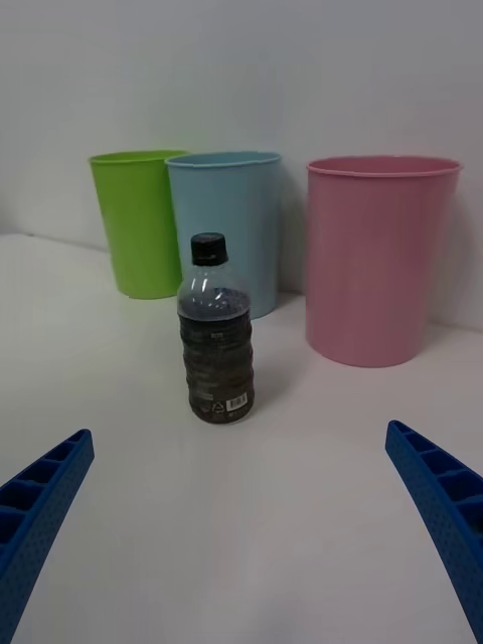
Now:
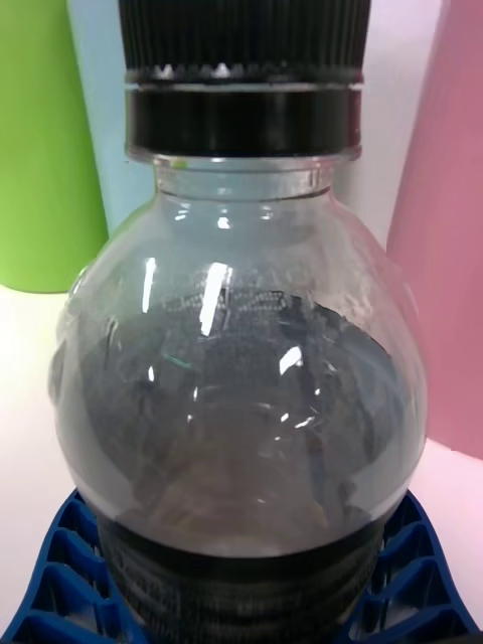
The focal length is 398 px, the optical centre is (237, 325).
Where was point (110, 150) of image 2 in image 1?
[184, 226]
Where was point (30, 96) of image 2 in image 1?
[148, 201]
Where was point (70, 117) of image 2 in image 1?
[165, 208]
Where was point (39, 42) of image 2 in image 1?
[154, 179]
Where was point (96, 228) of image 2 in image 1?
[174, 262]
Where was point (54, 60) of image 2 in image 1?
[160, 185]
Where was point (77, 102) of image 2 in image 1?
[169, 201]
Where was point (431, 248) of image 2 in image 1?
[314, 266]
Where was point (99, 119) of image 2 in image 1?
[179, 213]
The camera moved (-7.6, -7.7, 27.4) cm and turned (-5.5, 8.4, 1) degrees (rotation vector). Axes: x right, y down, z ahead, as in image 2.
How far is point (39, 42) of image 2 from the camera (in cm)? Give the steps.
Same point in image 1: (154, 179)
Lens distortion: too large to triangulate
Depth ≈ 26.2 cm
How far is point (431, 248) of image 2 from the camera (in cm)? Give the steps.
Same point in image 1: (314, 266)
Lens distortion: small
With the camera's turn undone = (314, 266) rotated by (5.5, -8.4, -1) degrees = (254, 227)
Shift in x = 254 - 431 = -177 px
Pixels from centre = 254 - 237 = 17 px
Depth = (focal length * move right - pixels from centre * move ahead) / shift = (398 * (-7.6) - 17 * 27.4) / (-177) = (-3024.8 - 465.8) / (-177) = -3490.6 / (-177) = 19.7 cm
